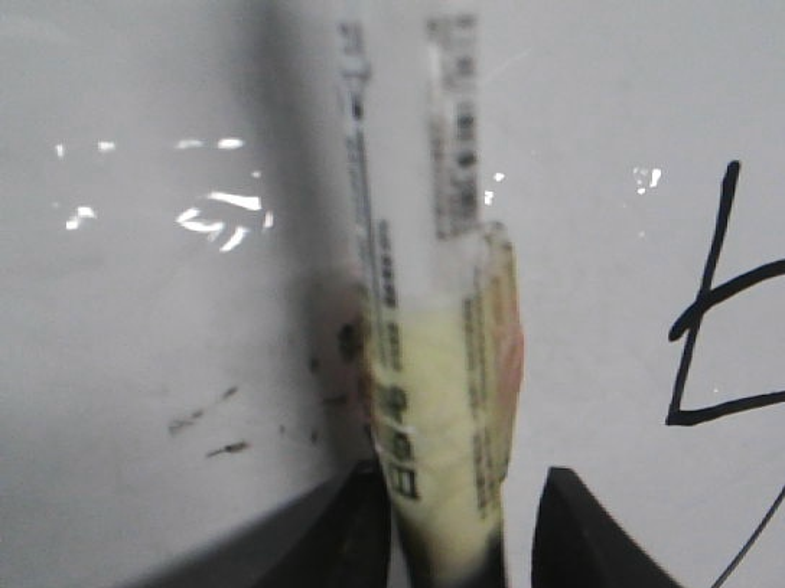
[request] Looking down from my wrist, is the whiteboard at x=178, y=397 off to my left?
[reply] yes
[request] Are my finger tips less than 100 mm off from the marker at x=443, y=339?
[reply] yes
